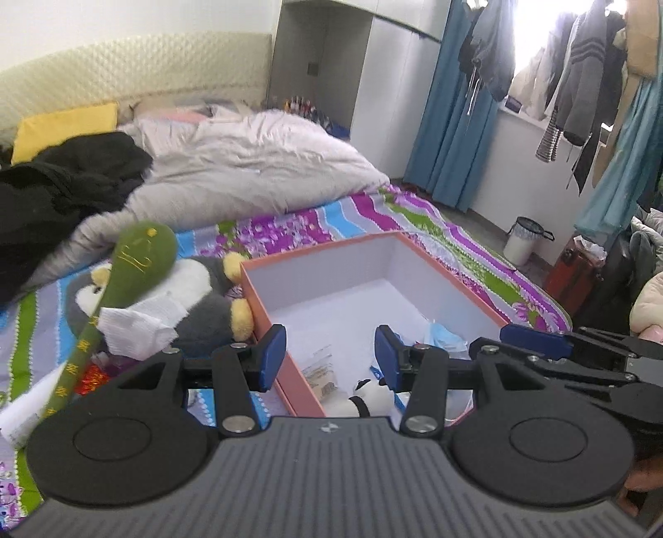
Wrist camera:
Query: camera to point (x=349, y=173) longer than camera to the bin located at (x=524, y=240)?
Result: No.
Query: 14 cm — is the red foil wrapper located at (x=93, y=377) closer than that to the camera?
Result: No.
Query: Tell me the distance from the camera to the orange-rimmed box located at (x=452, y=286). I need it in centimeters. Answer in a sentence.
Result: The orange-rimmed box located at (x=452, y=286) appears at a camera distance of 49.1 cm.
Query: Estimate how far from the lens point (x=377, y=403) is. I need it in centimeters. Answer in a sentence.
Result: From the viewpoint of this photo, point (x=377, y=403) is 35.1 cm away.
